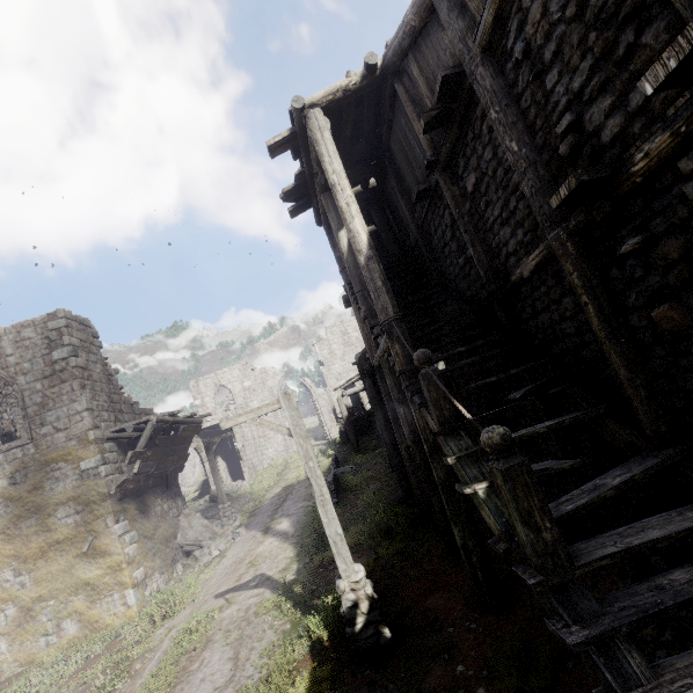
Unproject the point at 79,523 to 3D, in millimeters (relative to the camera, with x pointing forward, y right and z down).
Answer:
(12511, -9093, 6031)

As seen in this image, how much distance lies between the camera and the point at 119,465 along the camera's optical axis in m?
14.1

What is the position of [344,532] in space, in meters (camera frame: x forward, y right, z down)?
(12.37, -0.05, 6.26)

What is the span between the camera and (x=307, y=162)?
9.81 m

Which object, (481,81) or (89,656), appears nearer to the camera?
(481,81)

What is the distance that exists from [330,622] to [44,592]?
36.2ft

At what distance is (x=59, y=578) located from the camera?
12.1 m

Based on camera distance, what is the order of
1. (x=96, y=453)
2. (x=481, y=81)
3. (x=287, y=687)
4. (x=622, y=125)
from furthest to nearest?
(x=96, y=453) → (x=287, y=687) → (x=481, y=81) → (x=622, y=125)

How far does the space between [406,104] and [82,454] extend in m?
14.7

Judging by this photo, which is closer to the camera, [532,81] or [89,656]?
[532,81]

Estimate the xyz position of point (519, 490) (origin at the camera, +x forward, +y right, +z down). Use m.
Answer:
(3.37, 1.58, 1.32)

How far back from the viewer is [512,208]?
5691 mm

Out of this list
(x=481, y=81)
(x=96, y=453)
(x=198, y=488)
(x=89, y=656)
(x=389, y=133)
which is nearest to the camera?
(x=481, y=81)

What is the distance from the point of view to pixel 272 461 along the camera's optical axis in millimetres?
35925

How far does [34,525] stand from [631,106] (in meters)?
17.9

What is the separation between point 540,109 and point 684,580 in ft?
16.4

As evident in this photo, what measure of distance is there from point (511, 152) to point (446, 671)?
740 cm

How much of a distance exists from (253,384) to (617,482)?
36.2m

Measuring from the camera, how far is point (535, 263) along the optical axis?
5.39 meters

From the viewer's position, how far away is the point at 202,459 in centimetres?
3147

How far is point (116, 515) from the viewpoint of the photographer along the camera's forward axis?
12.8 m

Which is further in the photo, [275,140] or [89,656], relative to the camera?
[89,656]

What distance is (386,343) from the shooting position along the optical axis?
7496mm
